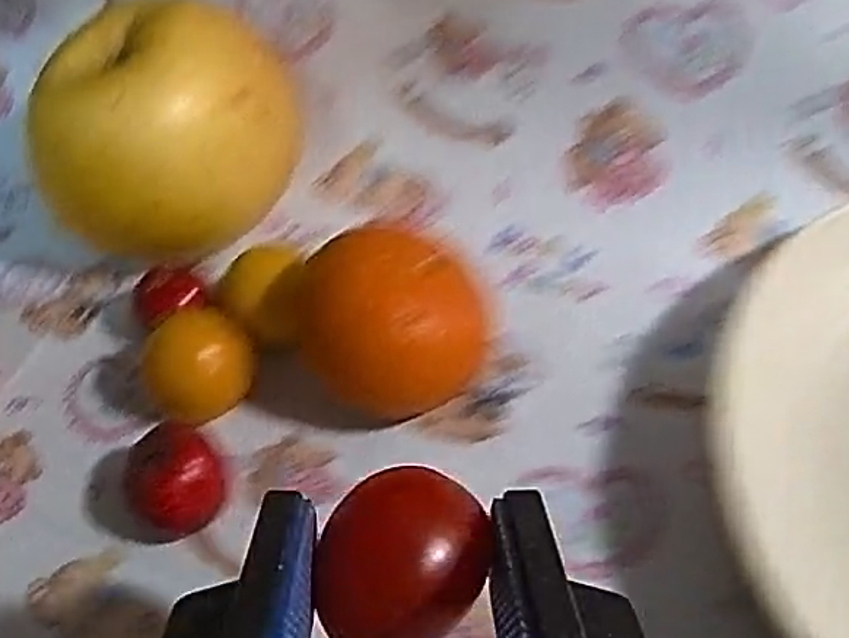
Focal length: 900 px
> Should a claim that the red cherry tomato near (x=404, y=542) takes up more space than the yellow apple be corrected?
yes
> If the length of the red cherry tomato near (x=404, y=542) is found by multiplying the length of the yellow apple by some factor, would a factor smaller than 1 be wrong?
no
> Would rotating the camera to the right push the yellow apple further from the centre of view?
yes
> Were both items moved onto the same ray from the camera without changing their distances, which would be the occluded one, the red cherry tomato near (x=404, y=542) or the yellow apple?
the yellow apple
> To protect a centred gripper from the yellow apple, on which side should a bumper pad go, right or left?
left
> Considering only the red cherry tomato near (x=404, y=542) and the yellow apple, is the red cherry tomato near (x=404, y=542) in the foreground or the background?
the foreground
